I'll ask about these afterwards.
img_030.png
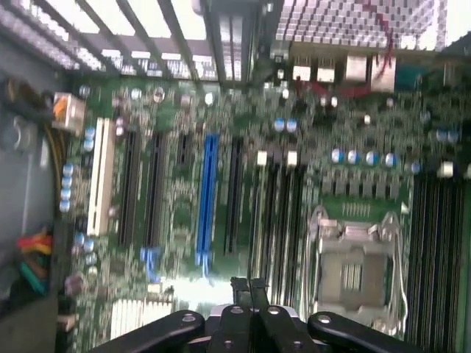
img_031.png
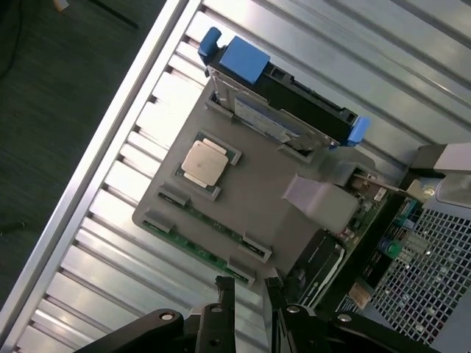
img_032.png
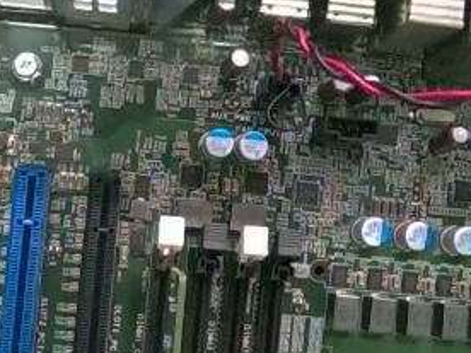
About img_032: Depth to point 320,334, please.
Somewhere near 19.6 centimeters.

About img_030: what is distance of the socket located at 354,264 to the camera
I'd say 22.1 centimeters.

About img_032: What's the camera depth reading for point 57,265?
Close to 18.3 centimeters.

